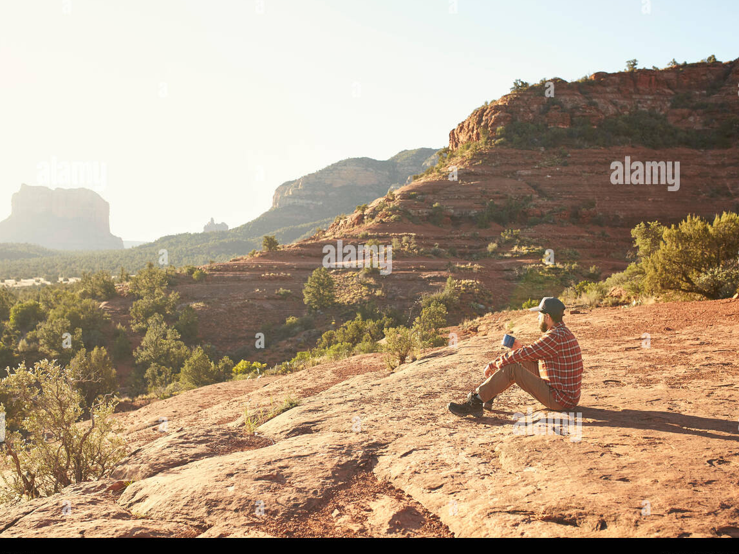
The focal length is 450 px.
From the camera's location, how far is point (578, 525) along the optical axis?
260cm

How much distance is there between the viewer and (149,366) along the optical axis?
762 inches

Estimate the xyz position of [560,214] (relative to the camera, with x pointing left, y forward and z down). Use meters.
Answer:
(-14.95, 35.78, -4.87)

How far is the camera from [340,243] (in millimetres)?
33585

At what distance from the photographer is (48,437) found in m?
10.3

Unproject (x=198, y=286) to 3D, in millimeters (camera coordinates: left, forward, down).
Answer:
(10621, 27568, 611)

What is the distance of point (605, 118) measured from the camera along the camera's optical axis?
151 ft

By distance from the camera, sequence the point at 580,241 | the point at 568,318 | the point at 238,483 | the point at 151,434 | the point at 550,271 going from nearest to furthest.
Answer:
the point at 238,483 < the point at 151,434 < the point at 568,318 < the point at 550,271 < the point at 580,241

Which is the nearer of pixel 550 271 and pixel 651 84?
pixel 550 271

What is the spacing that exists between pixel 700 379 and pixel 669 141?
153 feet

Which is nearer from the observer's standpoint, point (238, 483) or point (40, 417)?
point (238, 483)

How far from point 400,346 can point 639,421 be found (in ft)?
17.3

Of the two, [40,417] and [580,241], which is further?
[580,241]

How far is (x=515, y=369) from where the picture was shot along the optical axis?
4.61 meters

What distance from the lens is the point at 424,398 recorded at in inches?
235

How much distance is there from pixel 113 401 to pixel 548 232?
109ft

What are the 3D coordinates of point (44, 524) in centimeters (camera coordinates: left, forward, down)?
(226, 302, 173)

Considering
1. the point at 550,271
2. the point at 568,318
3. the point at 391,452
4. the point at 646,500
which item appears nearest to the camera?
the point at 646,500

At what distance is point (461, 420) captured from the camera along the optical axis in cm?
492

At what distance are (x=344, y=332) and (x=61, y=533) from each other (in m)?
14.4

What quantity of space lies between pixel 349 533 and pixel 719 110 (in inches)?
2248

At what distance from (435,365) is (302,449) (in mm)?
3976
